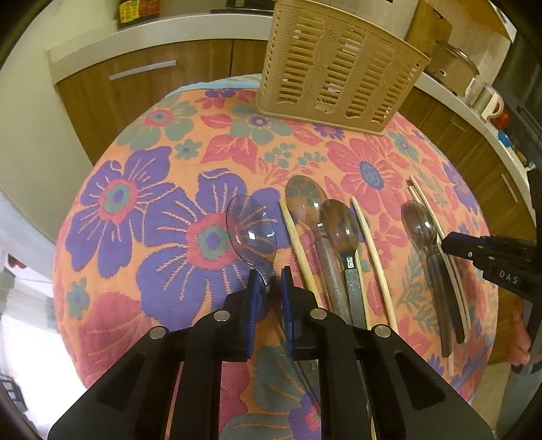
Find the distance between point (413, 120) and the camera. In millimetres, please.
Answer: That's 482 mm.
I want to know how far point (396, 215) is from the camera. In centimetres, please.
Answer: 18.3 cm from the camera.
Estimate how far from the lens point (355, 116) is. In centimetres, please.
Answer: I'd say 22.4 cm.
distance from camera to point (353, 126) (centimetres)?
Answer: It's about 23.8 cm away.
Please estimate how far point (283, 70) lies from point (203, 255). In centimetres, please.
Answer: Looks like 19.0 cm.
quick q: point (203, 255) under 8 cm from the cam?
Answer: No
